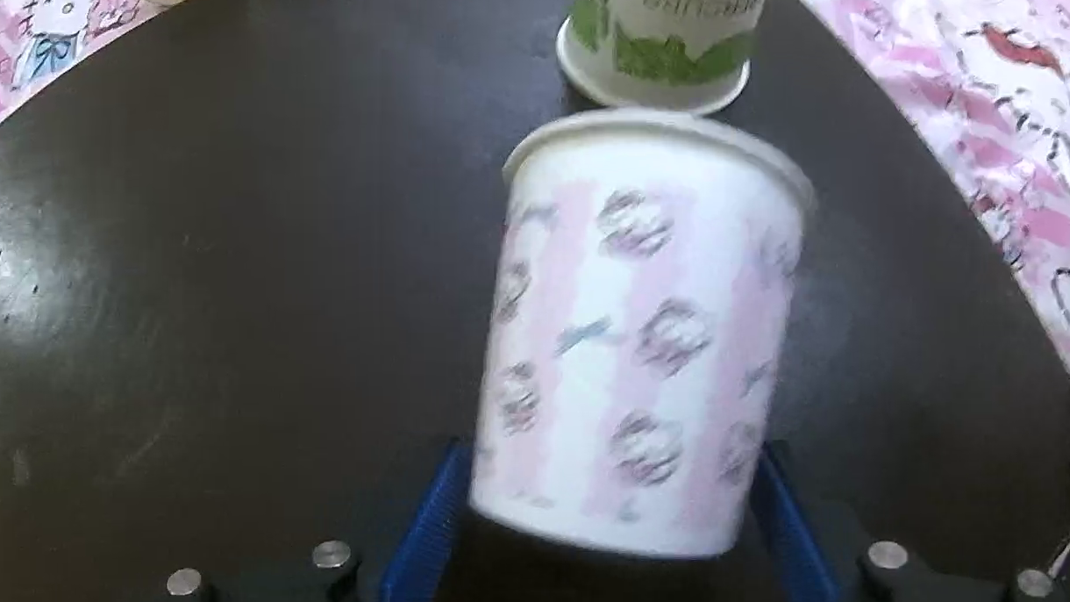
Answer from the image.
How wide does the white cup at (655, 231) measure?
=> 2.0 inches
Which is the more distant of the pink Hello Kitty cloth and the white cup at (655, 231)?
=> The pink Hello Kitty cloth
